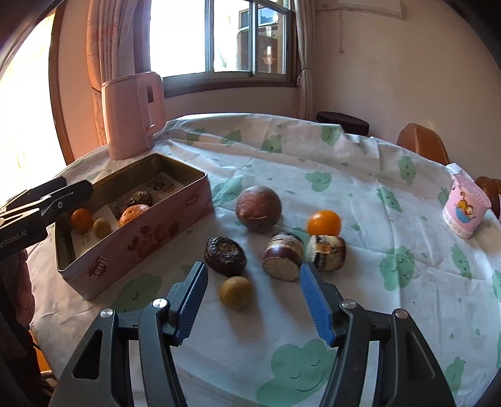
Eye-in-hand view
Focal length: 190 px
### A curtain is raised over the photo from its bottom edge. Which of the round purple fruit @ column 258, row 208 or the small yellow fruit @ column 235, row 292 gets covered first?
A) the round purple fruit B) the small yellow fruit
B)

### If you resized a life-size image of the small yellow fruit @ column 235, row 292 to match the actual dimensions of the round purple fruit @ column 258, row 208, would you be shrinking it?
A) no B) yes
A)

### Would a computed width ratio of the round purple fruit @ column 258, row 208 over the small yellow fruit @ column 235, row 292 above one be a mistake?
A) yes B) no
B)

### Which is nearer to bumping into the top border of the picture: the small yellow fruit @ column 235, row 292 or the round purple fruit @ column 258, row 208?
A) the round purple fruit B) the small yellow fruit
A)

